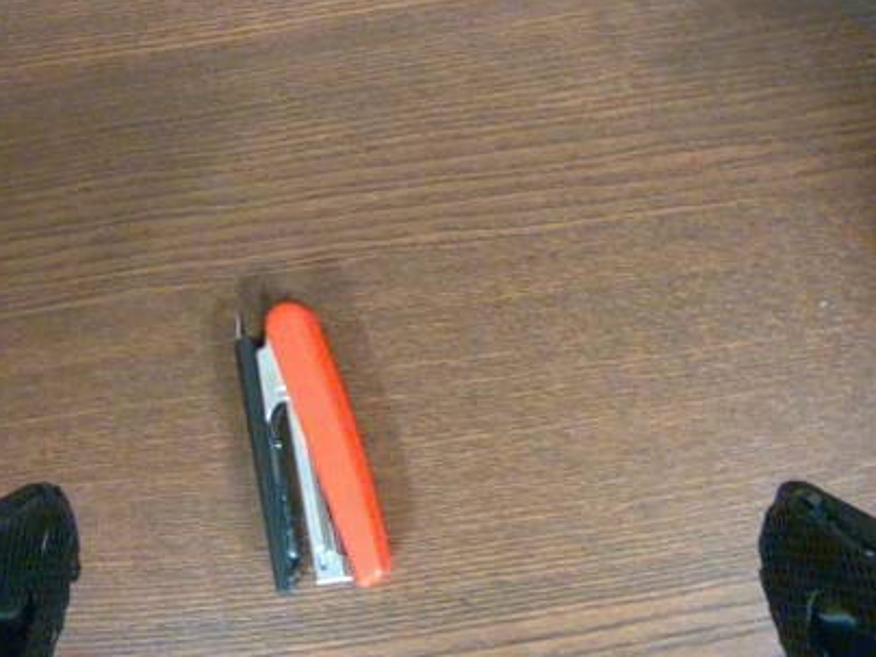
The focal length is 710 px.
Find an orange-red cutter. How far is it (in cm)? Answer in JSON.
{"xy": [302, 428], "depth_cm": 25.5}
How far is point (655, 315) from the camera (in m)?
0.267
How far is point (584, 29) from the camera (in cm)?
29.0
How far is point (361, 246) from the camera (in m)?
0.285
